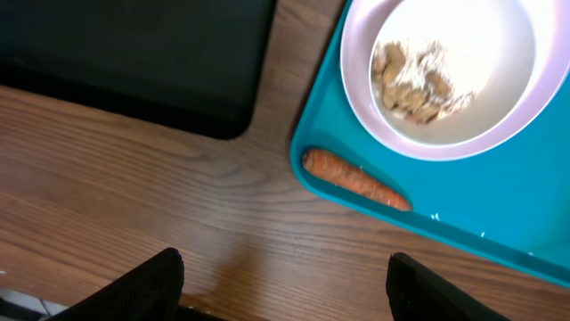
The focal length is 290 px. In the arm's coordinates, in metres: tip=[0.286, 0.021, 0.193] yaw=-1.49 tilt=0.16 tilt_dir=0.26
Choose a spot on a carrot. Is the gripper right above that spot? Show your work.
Carrot: at (325, 165)
Where the gripper would land: (291, 140)
Offset right in the image: about 0.032 m
Offset up in the image: about -0.020 m
Image right, in the arm's axes = (cos(yaw), sin(yaw)) = (cos(-1.49), sin(-1.49)) = (0.081, -0.997)
Image up, in the arm's axes = (-sin(yaw), cos(yaw)) = (0.997, 0.081)
Move = offset right * image right + offset up * image up = 0.032 * (0.081, -0.997) + (-0.020) * (0.997, 0.081) = (-0.017, -0.034) m
New position = tip + move = (0.286, 0.021) + (-0.017, -0.034) = (0.269, -0.013) m
Distance to move = sqrt((-0.017)^2 + (-0.034)^2) = 0.038 m
Lined up (within 0.02 m)? 0.038 >= 0.02, so no
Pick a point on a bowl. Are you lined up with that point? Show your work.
Bowl: at (545, 17)
Where the gripper would land: (291, 140)
Offset right in the image: about 0.203 m
Offset up in the image: about 0.105 m
Image right, in the arm's axes = (cos(yaw), sin(yaw)) = (cos(-1.49), sin(-1.49)) = (0.081, -0.997)
Image up, in the arm's axes = (-sin(yaw), cos(yaw)) = (0.997, 0.081)
Move = offset right * image right + offset up * image up = 0.203 * (0.081, -0.997) + 0.105 * (0.997, 0.081) = (0.121, -0.194) m
New position = tip + move = (0.286, 0.021) + (0.121, -0.194) = (0.407, -0.173) m
Distance to move = sqrt(0.121^2 + (-0.194)^2) = 0.229 m
Lined up (within 0.02 m)? 0.229 >= 0.02, so no
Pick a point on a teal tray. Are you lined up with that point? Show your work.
Teal tray: at (490, 199)
Where the gripper would land: (291, 140)
Offset right in the image: about 0.207 m
Offset up in the image: about -0.062 m
Image right, in the arm's axes = (cos(yaw), sin(yaw)) = (cos(-1.49), sin(-1.49)) = (0.081, -0.997)
Image up, in the arm's axes = (-sin(yaw), cos(yaw)) = (0.997, 0.081)
Move = offset right * image right + offset up * image up = 0.207 * (0.081, -0.997) + (-0.062) * (0.997, 0.081) = (-0.045, -0.211) m
New position = tip + move = (0.286, 0.021) + (-0.045, -0.211) = (0.241, -0.190) m
Distance to move = sqrt((-0.045)^2 + (-0.211)^2) = 0.216 m
Lined up (within 0.02 m)? 0.216 >= 0.02, so no
